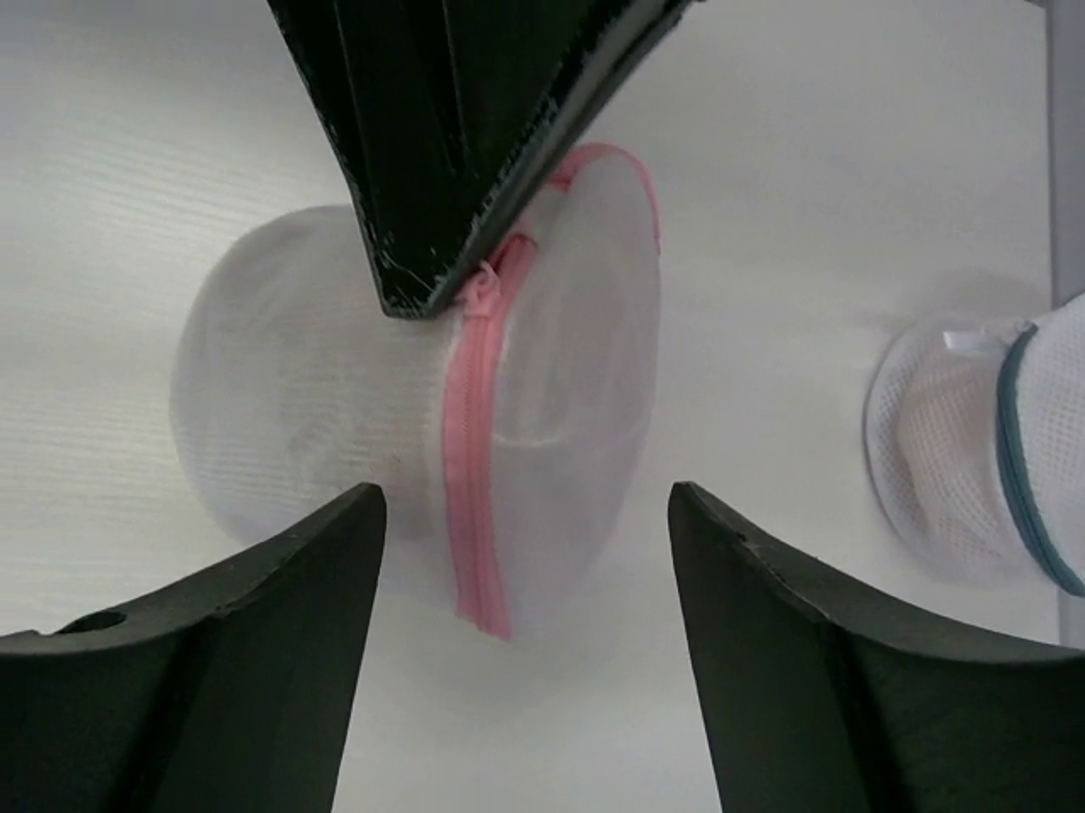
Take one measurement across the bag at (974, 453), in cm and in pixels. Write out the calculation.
Real size ≈ 14.6 cm
Opposite edges: (974, 317), (974, 581)
Apparent size = 581 − 317 = 264 px
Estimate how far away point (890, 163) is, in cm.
45.1
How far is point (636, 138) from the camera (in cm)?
38.9
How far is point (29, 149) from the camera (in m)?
0.290
